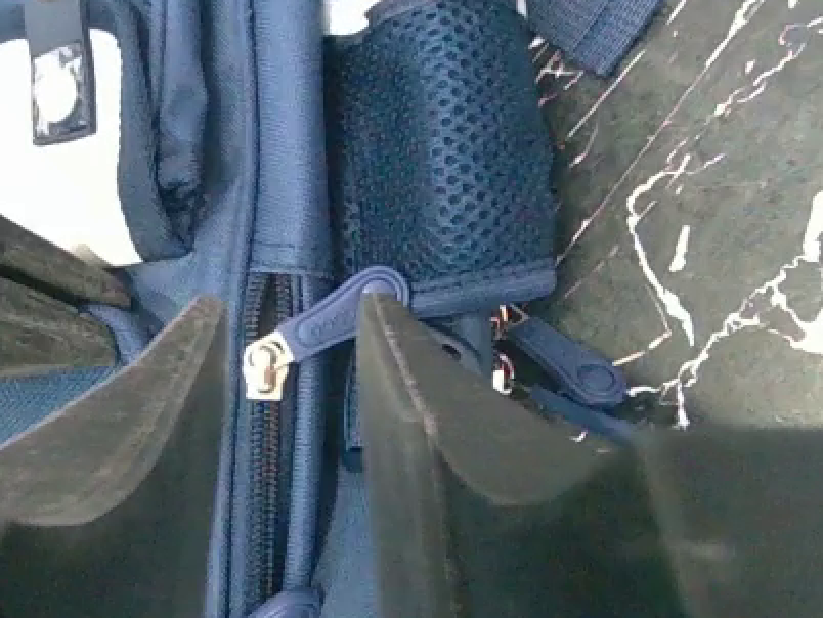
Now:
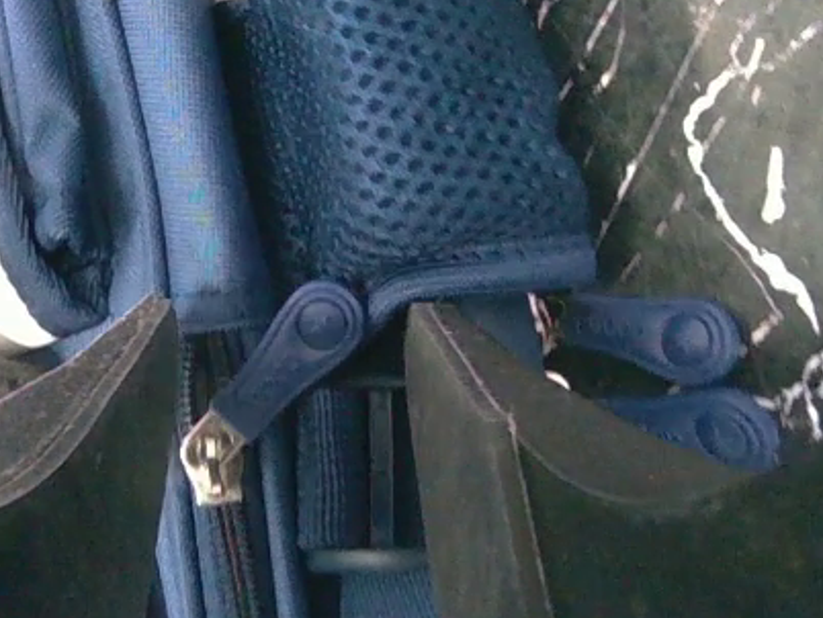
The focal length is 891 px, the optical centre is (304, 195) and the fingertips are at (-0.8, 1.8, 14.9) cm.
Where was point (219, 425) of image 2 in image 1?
[277, 342]
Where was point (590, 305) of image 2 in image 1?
[534, 328]
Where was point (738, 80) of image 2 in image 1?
[668, 178]
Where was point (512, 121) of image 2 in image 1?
[524, 169]
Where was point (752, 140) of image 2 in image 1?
[671, 218]
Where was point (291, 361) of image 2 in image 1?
[345, 316]
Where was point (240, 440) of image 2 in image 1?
[290, 357]
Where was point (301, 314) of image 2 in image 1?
[364, 286]
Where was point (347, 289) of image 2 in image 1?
[401, 275]
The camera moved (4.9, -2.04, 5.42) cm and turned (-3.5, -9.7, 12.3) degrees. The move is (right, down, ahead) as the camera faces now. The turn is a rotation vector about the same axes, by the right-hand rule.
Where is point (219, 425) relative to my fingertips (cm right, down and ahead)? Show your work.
Match in image 1: (277, 342)
Lens distortion: small
With the camera's turn undone = (277, 342) rotated by (3.5, 9.7, -12.3) degrees = (454, 274)
Disparity in x = 454 - 219 = 235 px
Pixels from centre = 454 - 304 = 150 px
Depth = (focal length × move right - pixels from centre × move ahead) / disparity = (891 × 4.9 - 150 × 5.42) / 235 = (4365.9 - 813) / 235 = 3552.9 / 235 = 15.1 cm
Right of the camera = (x - centre x) × depth / focal length = (219 - 304) × 15.1 / 891 = -1.4 cm
Down from the camera = (y - centre y) × depth / focal length = (425 - 195) × 15.1 / 891 = 3.9 cm
From the fingertips = (right, down, depth) - fingertips = (-1.4, 3.9, 15.1) - (-0.8, 1.8, 14.9) = (-0.6, 2.1, 0.2) cm
Is that point where the fingertips would close? maybe
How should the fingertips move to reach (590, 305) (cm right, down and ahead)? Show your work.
Match in image 1: (534, 328)
Lens distortion: small
With the camera's turn undone = (534, 328) rotated by (3.5, 9.7, -12.3) degrees = (720, 208)
Disparity in x = 720 - 590 = 130 px
Pixels from centre = 720 - 304 = 416 px
Depth = (focal length × move right - pixels from centre × move ahead) / disparity = (891 × 4.9 - 416 × 5.42) / 130 = (4365.9 - 2254.72) / 130 = 2111.18 / 130 = 16.2 cm
Right of the camera = (x - centre x) × depth / focal length = (590 - 304) × 16.2 / 891 = 5.2 cm
Down from the camera = (y - centre y) × depth / focal length = (305 - 195) × 16.2 / 891 = 2.0 cm
From the fingertips = (right, down, depth) - fingertips = (5.2, 2.0, 16.2) - (-0.8, 1.8, 14.9) = (6.0, 0.2, 1.3) cm
Is that point where the fingertips would close? no
